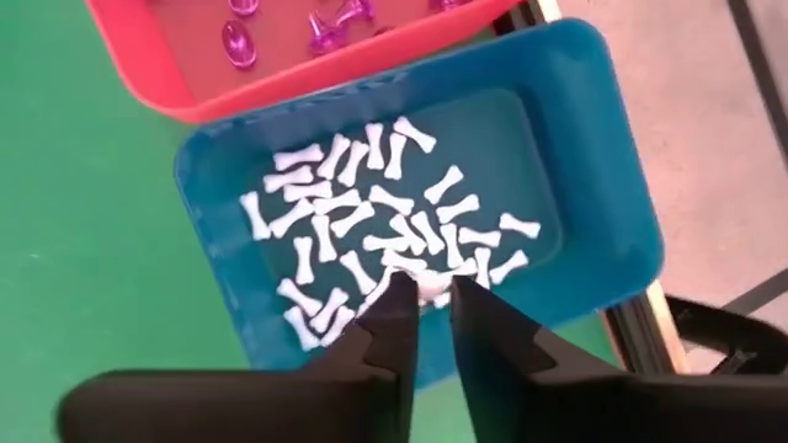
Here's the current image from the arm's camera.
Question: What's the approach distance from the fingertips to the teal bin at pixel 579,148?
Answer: 0.110 metres in the pointing direction.

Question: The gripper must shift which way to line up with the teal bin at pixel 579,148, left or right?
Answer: Right for the teal bin at pixel 579,148.

